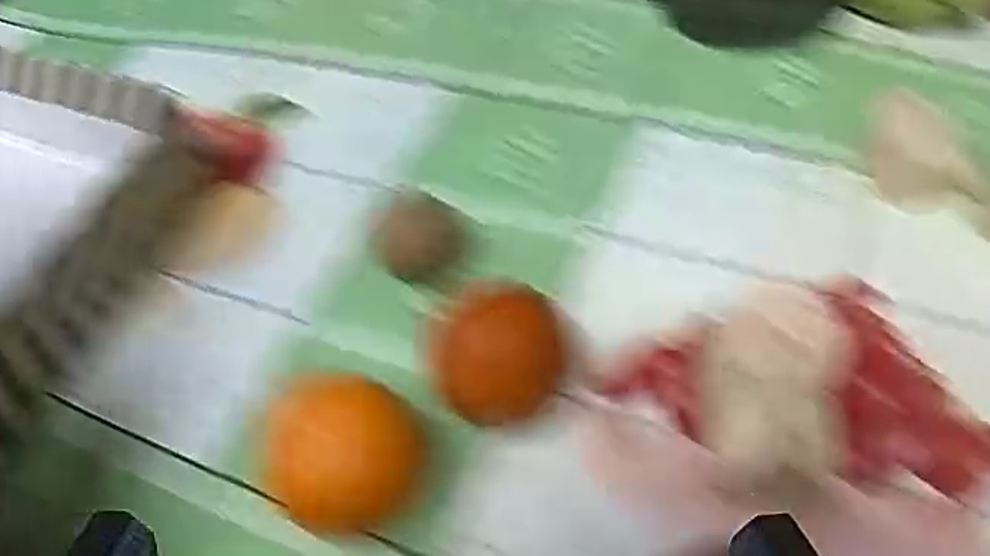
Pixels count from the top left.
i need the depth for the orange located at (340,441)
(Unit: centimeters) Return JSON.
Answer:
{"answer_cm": 17.7}
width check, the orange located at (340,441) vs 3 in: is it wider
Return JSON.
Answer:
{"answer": false}
